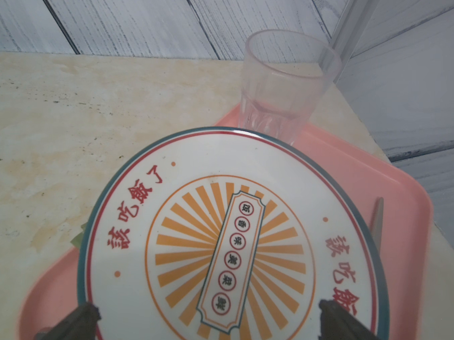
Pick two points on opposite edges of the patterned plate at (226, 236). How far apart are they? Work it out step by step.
Physical size ≈ 19.9 cm
Edges: (82, 246), (373, 245)
Apparent size = √((373 − 82)² + (246 − 245)²) = 291 px
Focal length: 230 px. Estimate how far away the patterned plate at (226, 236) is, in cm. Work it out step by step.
Distance from the camera = focal length × physical size ÷ apparent size = 230 × 19.9 ÷ 291 = 15.7 cm
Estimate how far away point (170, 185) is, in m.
0.186
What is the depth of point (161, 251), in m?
0.160
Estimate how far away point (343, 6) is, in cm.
37.5
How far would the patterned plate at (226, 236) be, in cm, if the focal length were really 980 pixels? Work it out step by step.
Distance from the camera = focal length × physical size ÷ apparent size = 980 × 19.9 ÷ 291 = 67.0 cm
